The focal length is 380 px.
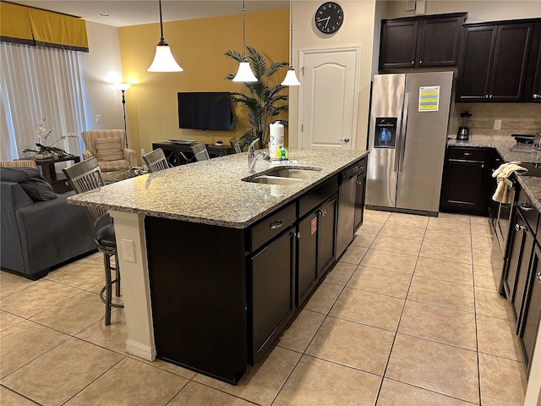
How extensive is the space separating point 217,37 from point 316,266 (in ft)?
16.5

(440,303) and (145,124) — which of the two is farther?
(145,124)

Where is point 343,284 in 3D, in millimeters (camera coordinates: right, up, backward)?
(589, -657, -3074)

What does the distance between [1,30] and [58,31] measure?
2.83ft

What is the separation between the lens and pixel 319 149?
14.1ft

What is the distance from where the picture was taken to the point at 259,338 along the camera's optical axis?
200 centimetres

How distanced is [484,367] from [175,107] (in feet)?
20.9

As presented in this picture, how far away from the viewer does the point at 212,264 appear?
1.83 m

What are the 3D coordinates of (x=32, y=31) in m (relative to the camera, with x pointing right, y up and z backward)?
(-3.56, 2.56, -5.71)

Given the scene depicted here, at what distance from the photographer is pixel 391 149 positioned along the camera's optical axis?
4.85 metres

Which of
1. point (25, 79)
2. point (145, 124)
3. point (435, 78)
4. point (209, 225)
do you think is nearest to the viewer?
point (209, 225)

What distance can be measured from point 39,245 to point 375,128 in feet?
12.7

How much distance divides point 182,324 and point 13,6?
578 centimetres

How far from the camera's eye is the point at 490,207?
4566mm

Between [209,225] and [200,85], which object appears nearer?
[209,225]

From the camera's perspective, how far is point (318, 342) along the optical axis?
7.66 feet

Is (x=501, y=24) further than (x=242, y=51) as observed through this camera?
No

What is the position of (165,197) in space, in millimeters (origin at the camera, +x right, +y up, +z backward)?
(-572, 30, -2074)

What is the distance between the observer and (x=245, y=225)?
1646mm

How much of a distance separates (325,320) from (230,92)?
485 cm

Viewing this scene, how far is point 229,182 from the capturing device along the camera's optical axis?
8.25 ft

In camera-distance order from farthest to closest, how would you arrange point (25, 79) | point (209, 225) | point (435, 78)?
1. point (25, 79)
2. point (435, 78)
3. point (209, 225)

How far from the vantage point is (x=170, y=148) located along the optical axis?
664 cm
